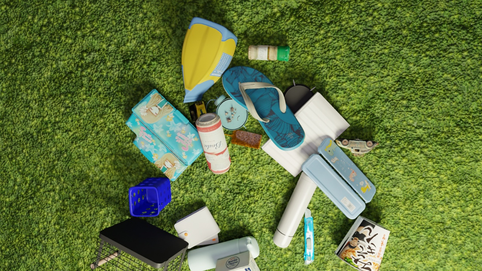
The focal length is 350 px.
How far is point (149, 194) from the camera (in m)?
0.952
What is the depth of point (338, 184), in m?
0.915
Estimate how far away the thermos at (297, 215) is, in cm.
97.8
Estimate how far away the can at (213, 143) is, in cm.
94.8
